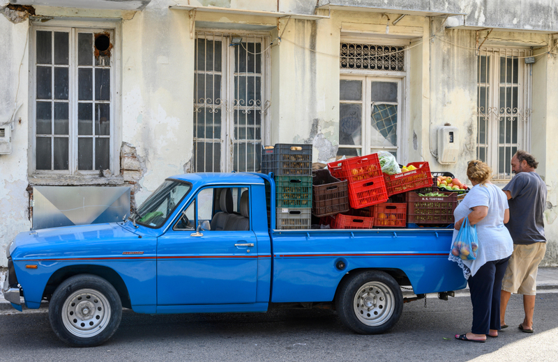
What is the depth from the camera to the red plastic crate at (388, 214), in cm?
644.9
